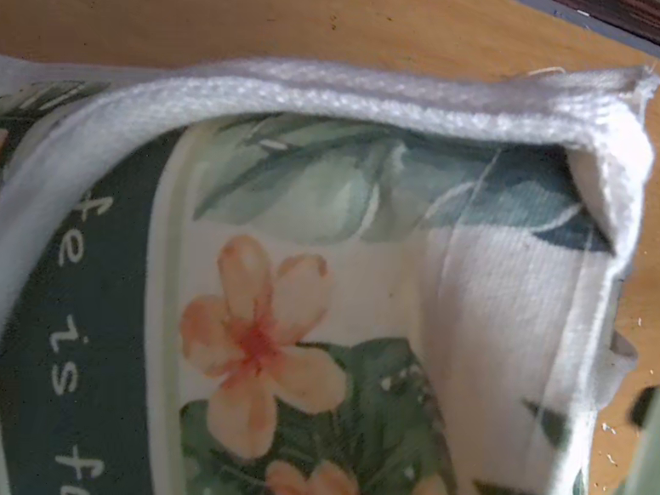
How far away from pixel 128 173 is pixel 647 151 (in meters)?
0.12

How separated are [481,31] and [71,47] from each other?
1.101 feet

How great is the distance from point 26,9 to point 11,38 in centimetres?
2.0

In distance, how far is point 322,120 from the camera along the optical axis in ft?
0.42

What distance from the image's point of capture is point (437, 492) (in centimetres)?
9.7

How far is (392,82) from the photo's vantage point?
11.9 cm

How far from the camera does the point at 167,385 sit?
141 mm

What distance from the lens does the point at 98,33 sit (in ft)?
1.24

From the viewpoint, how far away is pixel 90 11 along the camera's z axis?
0.38 meters

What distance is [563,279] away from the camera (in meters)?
0.09

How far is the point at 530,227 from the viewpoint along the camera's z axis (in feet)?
0.31

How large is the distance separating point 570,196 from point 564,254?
0.033 ft

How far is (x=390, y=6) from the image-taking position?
48.6cm

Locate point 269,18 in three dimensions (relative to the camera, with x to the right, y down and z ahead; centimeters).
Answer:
(-3.6, -15.2, 43.3)

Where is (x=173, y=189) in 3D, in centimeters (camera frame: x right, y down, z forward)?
(-3.4, -1.2, 14.6)

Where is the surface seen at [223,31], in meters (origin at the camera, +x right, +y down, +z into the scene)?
(-0.064, -0.135, 0.414)
